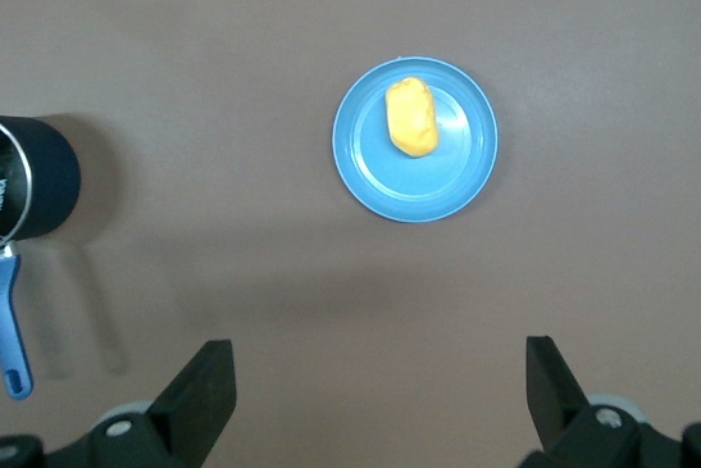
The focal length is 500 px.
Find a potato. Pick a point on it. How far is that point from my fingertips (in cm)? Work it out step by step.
Where the fingertips would meet: pixel (380, 345), depth ≈ 16.4 cm
Potato: pixel (412, 117), depth ≈ 56.0 cm
Forward = object depth - fingertip depth = 56.0 - 16.4 = 39.6 cm
Right of the fingertips ≈ 0.9 cm
Down from the fingertips ≈ -11.3 cm
Straight-line distance = √(forward² + right² + down²) = √(39.6² + 0.9² + (-11.3)²) = 41.2 cm
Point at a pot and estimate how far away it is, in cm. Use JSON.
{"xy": [41, 178], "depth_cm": 58.2}
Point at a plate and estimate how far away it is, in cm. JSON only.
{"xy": [455, 178], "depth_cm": 60.2}
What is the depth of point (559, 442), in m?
0.097
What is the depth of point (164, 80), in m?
0.637
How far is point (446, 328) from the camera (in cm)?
62.0
